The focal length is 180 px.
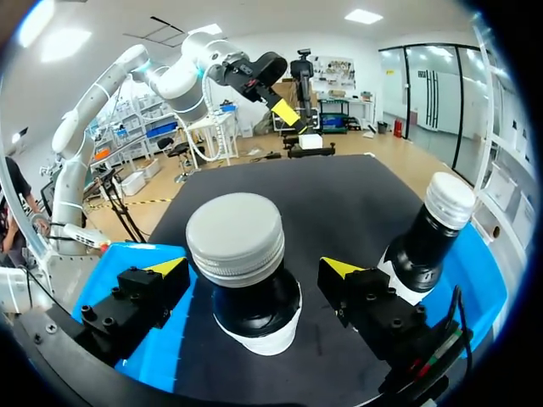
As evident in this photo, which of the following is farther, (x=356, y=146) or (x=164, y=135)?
(x=164, y=135)

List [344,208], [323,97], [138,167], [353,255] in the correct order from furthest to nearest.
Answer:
[323,97], [138,167], [344,208], [353,255]

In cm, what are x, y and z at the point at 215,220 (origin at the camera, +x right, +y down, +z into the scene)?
(-1.9, 0.9, 7.0)

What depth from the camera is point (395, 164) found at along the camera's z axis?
2061mm

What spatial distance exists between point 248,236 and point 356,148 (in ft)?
10.299

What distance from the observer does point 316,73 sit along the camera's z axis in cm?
326.8

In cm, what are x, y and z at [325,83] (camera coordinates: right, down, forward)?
(149.5, -270.5, 339.3)

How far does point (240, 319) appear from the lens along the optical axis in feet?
0.273

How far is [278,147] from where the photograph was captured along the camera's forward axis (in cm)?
298.9

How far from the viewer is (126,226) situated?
46.38 inches

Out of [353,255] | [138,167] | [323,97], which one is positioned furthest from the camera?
[323,97]

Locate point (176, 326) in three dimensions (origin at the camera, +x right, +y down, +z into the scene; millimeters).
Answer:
(-108, 163, 165)

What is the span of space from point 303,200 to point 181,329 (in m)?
0.354

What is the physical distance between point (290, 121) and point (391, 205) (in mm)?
306

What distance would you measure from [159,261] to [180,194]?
0.979 ft

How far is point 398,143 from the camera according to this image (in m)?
2.725

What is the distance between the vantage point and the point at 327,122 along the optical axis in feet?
11.471

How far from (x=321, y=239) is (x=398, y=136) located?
435.3cm

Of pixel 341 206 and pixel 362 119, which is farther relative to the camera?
pixel 362 119

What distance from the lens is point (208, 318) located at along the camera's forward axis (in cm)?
20.1

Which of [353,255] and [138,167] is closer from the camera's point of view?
[353,255]

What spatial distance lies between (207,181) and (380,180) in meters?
0.524

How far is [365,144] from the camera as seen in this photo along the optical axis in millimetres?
2771
